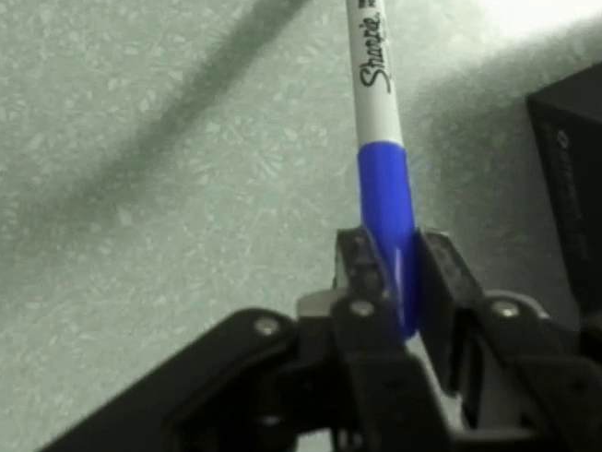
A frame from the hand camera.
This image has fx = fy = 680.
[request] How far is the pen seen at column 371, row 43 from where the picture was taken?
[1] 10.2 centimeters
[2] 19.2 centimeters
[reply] 2
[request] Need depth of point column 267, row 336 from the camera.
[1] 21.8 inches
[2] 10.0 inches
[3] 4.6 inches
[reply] 3
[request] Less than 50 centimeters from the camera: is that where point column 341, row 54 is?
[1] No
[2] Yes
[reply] 2
